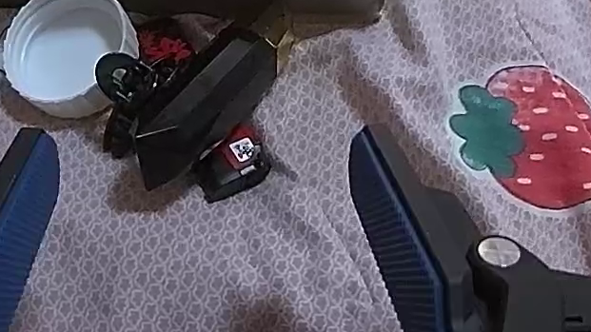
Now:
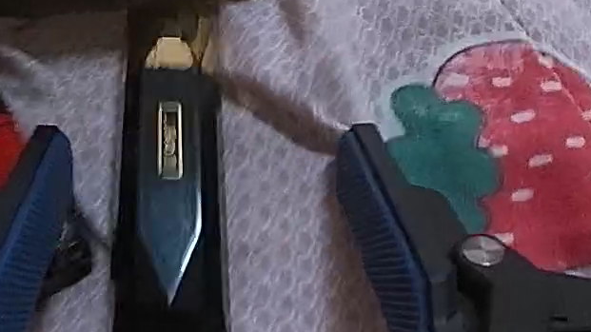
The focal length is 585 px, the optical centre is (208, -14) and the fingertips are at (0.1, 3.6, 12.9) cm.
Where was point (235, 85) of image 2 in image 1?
[360, 78]
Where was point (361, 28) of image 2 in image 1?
[444, 48]
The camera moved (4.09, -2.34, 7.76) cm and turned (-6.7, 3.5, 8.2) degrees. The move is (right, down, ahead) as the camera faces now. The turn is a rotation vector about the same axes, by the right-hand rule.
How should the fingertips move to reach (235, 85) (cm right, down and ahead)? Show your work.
Same point in image 1: (360, 78)
Lens distortion: small
With the camera's turn undone = (360, 78) rotated by (6.7, -3.5, -8.2) degrees = (328, -11)
Parallax in y = -11 - 85 = -96 px
Pixels from centre = -11 - (-14) = 3 px
Depth = (focal length × move down - pixels from centre × move ahead) / parallax = (585 × (-2.34) - 3 × 7.76) / (-96) = (-1368.9 - 23.28) / (-96) = -1392.18 / (-96) = 14.5 cm
Right of the camera = (x - centre x) × depth / focal length = (235 - 208) × 14.5 / 585 = 0.7 cm
Down from the camera = (y - centre y) × depth / focal length = (85 - (-14)) × 14.5 / 585 = 2.5 cm
Offset = (right, down, depth) - fingertips = (0.7, 2.5, 14.5) - (0.1, 3.6, 12.9) = (0.6, -1.1, 1.6) cm
Between the fingers? no
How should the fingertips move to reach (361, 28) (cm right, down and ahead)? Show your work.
Same point in image 1: (444, 48)
Lens distortion: large, but it has little effect on this depth
With the camera's turn undone = (444, 48) rotated by (6.7, -3.5, -8.2) degrees = (404, -52)
Parallax in y = -52 - 28 = -80 px
Pixels from centre = -52 - (-14) = -38 px
Depth = (focal length × move down - pixels from centre × move ahead) / parallax = (585 × (-2.34) - (-38) × 7.76) / (-80) = (-1368.9 - (-294.88)) / (-80) = -1074.02 / (-80) = 13.4 cm
Right of the camera = (x - centre x) × depth / focal length = (361 - 208) × 13.4 / 585 = 3.5 cm
Down from the camera = (y - centre y) × depth / focal length = (28 - (-14)) × 13.4 / 585 = 1.0 cm
Offset = (right, down, depth) - fingertips = (3.5, 1.0, 13.4) - (0.1, 3.6, 12.9) = (3.4, -2.6, 0.5) cm
Between the fingers? no
